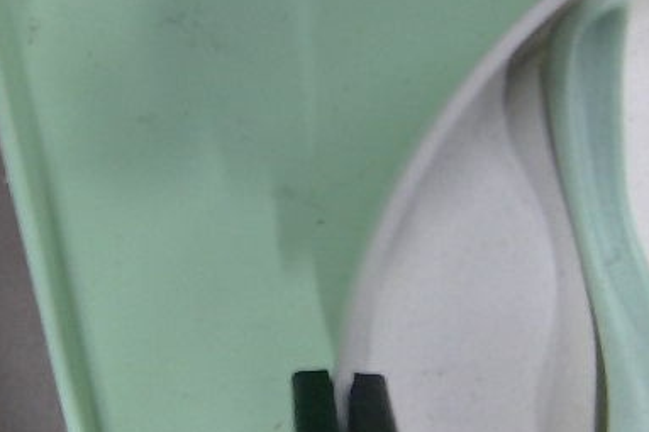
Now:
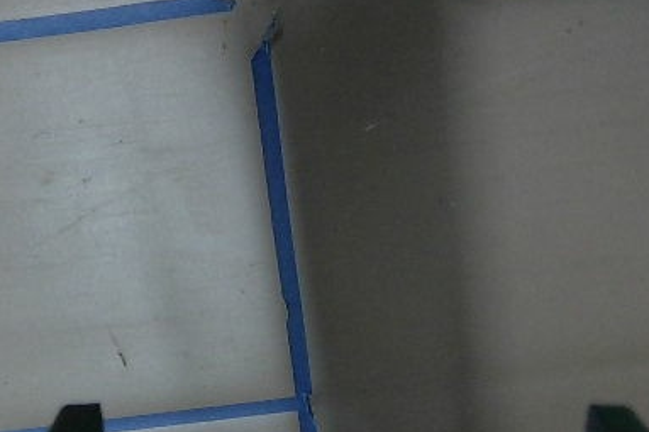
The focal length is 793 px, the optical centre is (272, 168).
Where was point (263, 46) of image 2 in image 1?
out of view
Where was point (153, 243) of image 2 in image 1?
out of view
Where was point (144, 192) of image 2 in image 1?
out of view
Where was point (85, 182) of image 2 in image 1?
out of view
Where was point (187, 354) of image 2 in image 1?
out of view
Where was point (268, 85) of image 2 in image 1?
out of view
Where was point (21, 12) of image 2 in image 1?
out of view
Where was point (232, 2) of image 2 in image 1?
out of view
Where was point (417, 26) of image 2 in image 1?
out of view
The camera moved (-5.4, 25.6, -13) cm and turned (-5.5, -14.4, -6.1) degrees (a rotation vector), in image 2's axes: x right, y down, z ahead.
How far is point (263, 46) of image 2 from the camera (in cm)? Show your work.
Match in image 1: out of view, so can't triangulate
Depth: about 39.9 cm
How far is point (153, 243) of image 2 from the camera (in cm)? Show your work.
Match in image 1: out of view, so can't triangulate
Depth: about 43.6 cm
